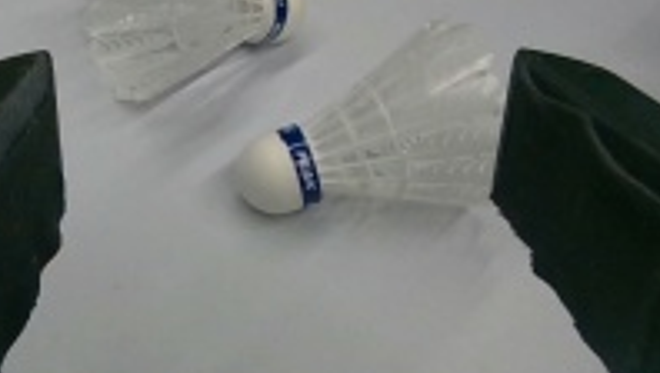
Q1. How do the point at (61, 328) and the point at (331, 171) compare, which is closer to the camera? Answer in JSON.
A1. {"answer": "point at (61, 328)"}

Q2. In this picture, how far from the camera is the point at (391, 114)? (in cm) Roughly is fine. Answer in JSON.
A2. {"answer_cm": 22}

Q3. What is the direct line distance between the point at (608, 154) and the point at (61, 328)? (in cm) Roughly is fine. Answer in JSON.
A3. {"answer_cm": 15}

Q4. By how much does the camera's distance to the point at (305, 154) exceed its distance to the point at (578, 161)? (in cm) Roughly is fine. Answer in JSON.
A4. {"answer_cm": 13}

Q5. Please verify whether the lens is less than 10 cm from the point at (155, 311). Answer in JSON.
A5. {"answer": false}

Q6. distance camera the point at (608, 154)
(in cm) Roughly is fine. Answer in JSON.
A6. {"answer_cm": 9}

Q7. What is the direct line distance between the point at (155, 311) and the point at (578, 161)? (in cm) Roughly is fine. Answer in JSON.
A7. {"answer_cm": 14}

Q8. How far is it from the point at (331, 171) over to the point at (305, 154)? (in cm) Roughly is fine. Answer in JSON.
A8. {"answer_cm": 1}

